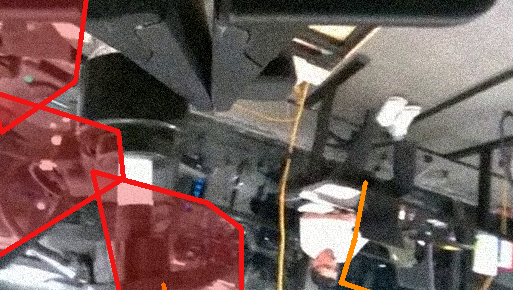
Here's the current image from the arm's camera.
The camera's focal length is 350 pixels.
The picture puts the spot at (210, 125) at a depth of 3.50 m.
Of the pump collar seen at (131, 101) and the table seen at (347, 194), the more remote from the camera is the table.
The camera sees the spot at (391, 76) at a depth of 2.29 m.
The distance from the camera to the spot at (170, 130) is 0.11 m.
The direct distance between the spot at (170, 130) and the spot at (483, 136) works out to 3.16 m.
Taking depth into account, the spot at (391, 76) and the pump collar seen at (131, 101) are 2.41 m apart.
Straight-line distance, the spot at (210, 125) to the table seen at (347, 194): 1.85 m.
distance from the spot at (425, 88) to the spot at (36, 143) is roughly 3.24 m
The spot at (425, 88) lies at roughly 2.32 m from the camera.
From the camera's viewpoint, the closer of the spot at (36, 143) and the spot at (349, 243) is the spot at (349, 243).
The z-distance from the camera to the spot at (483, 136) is 2.72 m.
